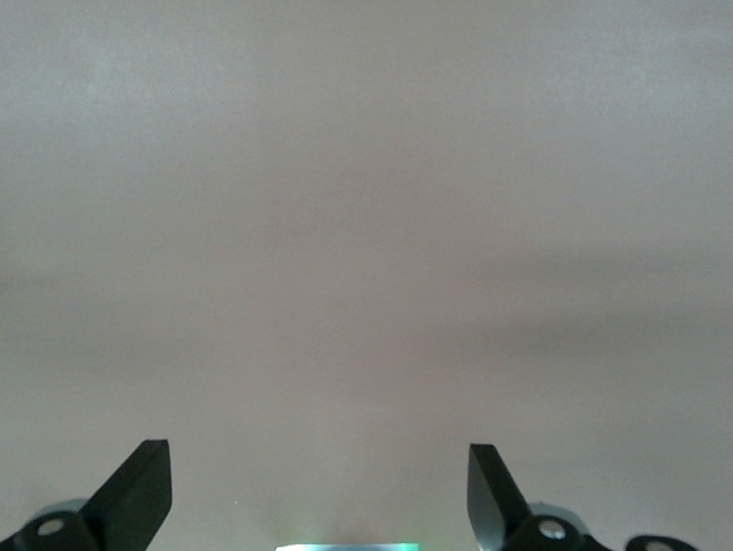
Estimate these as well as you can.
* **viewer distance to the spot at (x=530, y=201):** 0.578 meters
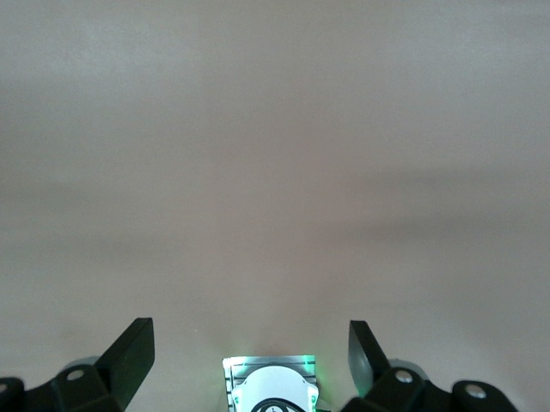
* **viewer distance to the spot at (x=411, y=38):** 0.511 meters
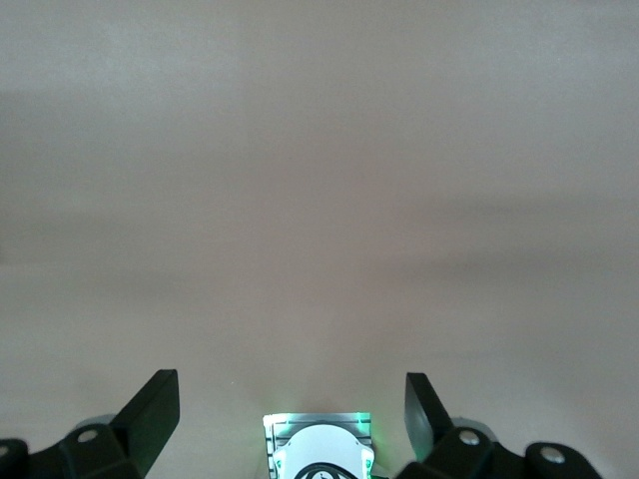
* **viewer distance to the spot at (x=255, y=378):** 0.679 meters
